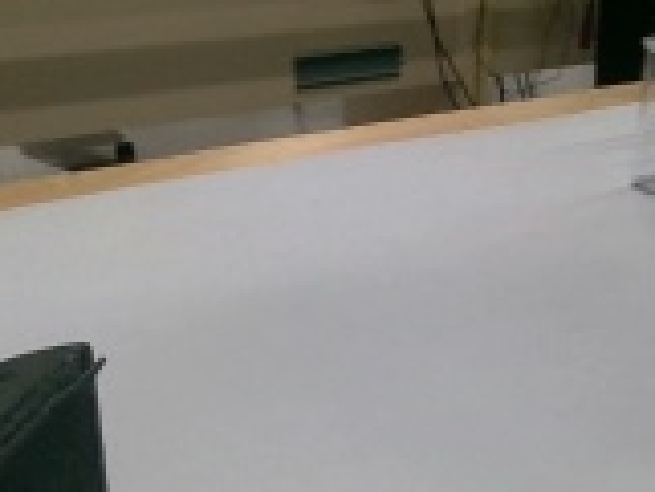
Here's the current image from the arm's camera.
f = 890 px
depth from camera for the point at (396, 266)
Measure in cm. Leave out the unit. 37.3
Quick one: the point at (632, 54) nearer the lens than the point at (636, 189)? Write 1 for yes and 0 for no. 0
Length of the straight line joining the point at (616, 42) and the point at (632, 54), in cm? Leave out the unit. 3.9
how far away is the point at (616, 42) from the camera in this shot
Measure in cm. Leave out the unit. 151.2
How far away does the point at (457, 339) sit from the point where this was shot, in cm? Leave out the unit. 31.6
Can you tell me which is farther away, the point at (502, 282) or the point at (217, 437)? point at (502, 282)
